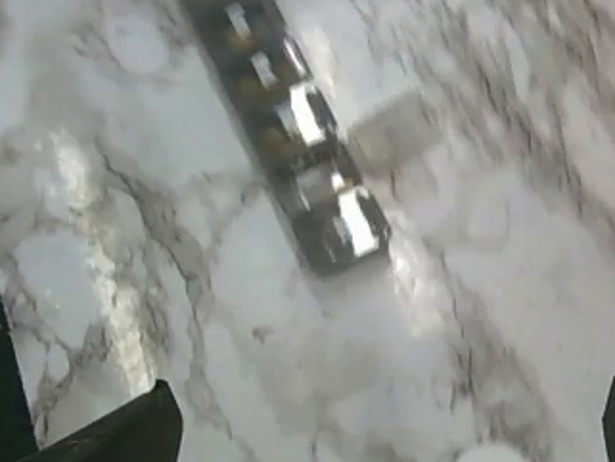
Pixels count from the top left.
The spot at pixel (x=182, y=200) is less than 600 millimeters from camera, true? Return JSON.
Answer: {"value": true}
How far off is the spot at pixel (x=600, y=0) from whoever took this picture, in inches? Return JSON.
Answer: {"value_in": 15.4}
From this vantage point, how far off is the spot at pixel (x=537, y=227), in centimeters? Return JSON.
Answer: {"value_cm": 35.4}
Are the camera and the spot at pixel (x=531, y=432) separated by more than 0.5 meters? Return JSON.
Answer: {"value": false}
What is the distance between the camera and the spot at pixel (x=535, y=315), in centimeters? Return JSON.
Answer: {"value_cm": 34.0}
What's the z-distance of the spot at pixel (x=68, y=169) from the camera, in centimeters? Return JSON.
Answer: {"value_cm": 38.4}
